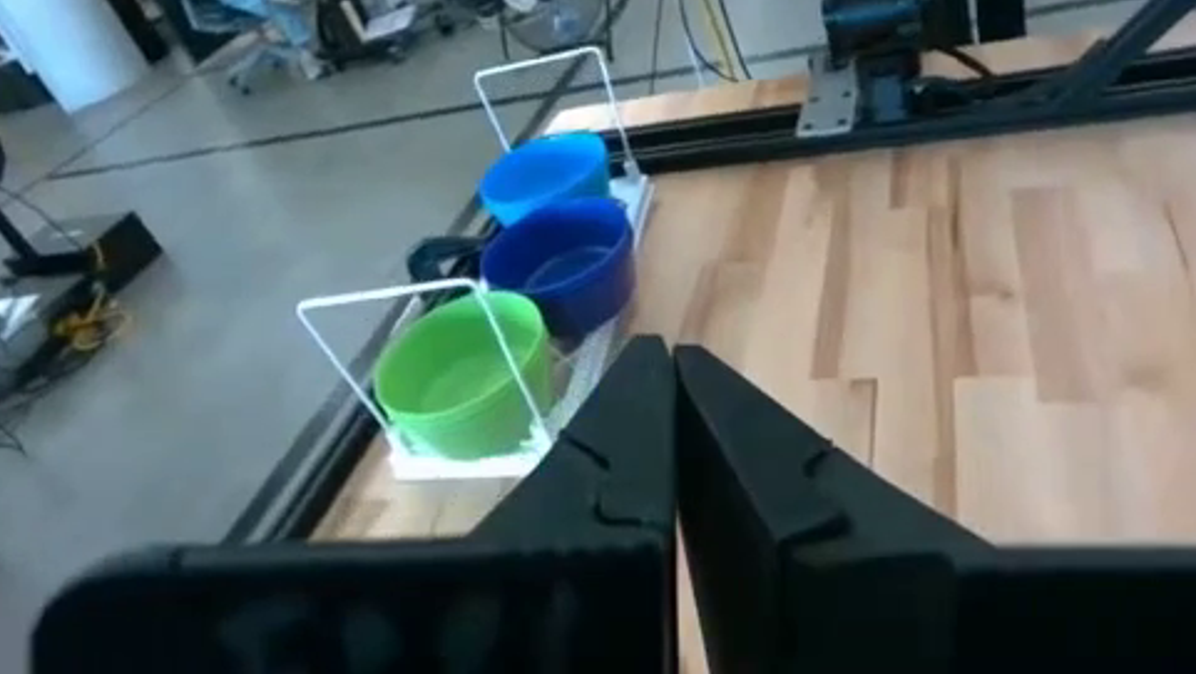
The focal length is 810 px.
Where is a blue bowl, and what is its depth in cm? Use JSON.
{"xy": [553, 170], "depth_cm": 71.9}
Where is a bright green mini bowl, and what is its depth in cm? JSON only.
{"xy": [476, 429], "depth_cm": 51.9}
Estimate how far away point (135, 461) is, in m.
2.190
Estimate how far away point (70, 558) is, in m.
1.941
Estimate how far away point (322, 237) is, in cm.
297.9
